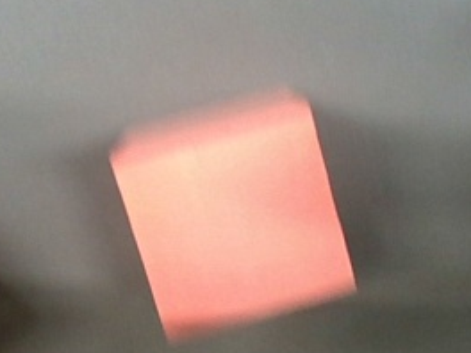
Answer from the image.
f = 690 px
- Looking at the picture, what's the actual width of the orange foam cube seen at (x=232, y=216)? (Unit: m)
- 0.061 m
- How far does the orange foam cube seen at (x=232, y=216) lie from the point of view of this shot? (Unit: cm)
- 21.0 cm
